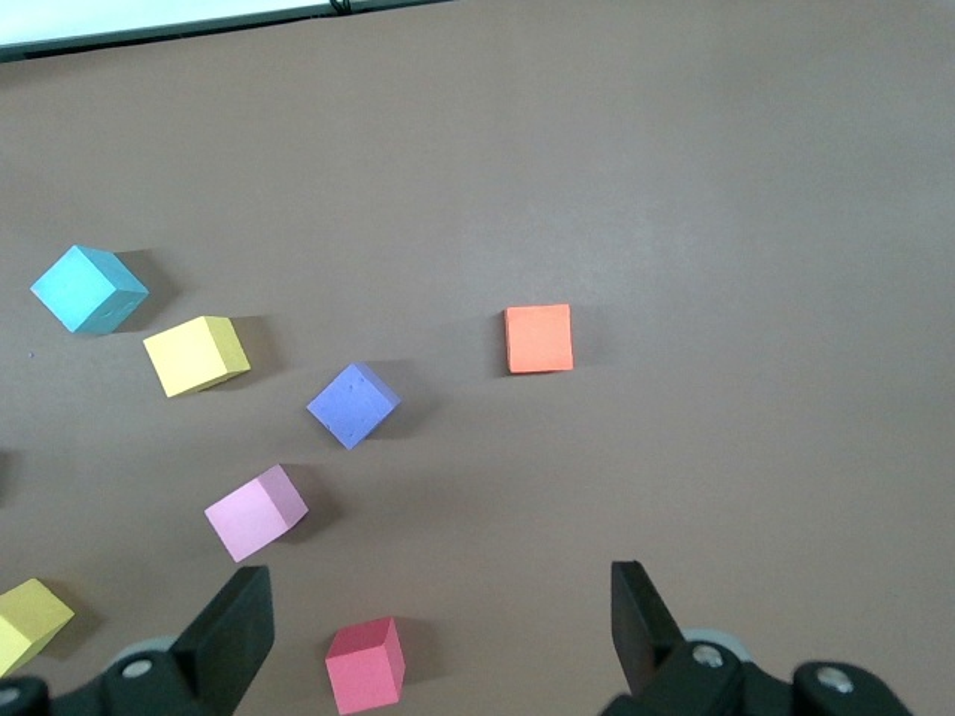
Operator: To push the cube at pixel column 87, row 290 closer to the pink block at pixel column 254, row 515, which way in the camera image should the gripper shove it, left or right?
Robot: right
Operator: If the robot exchanged the positions of the cube at pixel column 87, row 290 and the pink block at pixel column 254, row 515, would the cube at pixel column 87, row 290 appear on the right or left of the pink block at pixel column 254, row 515?
Robot: right
Operator: In a Ken Burns effect going from the orange block at pixel column 539, row 328 to the yellow block at pixel column 197, row 354, does the view drift right or left?
Robot: left
Operator: Which arrow key, left or right, moves a cursor on this image from the orange block at pixel column 539, row 328 toward the yellow block at pixel column 197, row 354?
Robot: left
